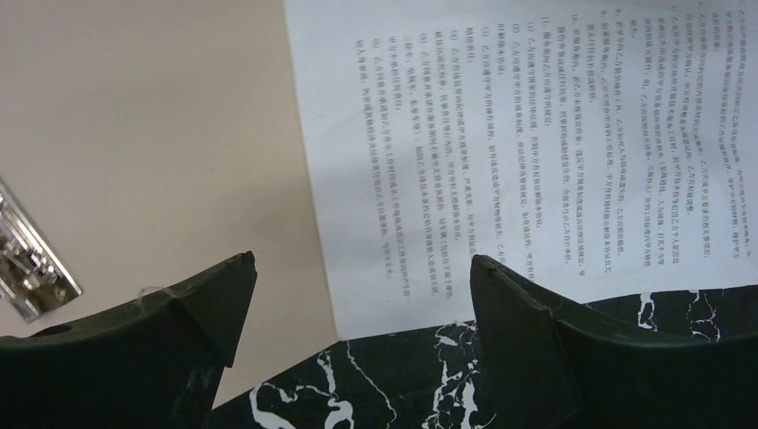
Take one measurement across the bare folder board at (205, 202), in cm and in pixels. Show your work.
Physical size ≈ 16.4 cm
Edge pixels: (21, 202), (311, 202)
Size in pixels = 311 − 21 = 290 px
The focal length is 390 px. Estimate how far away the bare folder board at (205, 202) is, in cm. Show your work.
Depth = focal length × physical size ÷ size in pixels = 390 × 16.4 ÷ 290 = 22.1 cm
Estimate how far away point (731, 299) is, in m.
0.265
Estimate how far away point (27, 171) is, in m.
0.214
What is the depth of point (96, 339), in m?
0.068
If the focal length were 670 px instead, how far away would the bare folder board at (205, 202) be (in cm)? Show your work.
Depth = focal length × physical size ÷ size in pixels = 670 × 16.4 ÷ 290 = 37.9 cm
